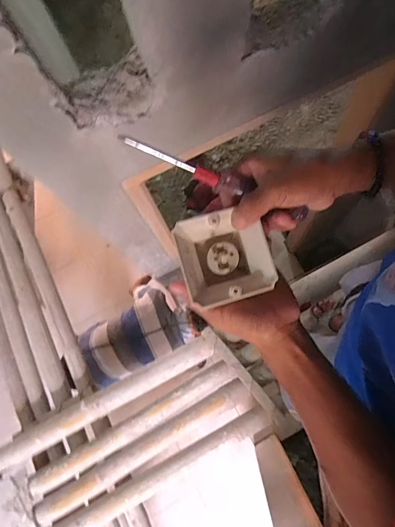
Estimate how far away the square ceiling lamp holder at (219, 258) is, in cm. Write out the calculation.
Opposite edges: (211, 212), (238, 301)
Real size ≈ 9.6 cm
Apparent size = √((238 - 211)² + (301 - 212)²) = 93 px
Focal length ≈ 360 px
Depth = focal length × real size / apparent size = 360 × 9.6 / 93 = 37.2 cm
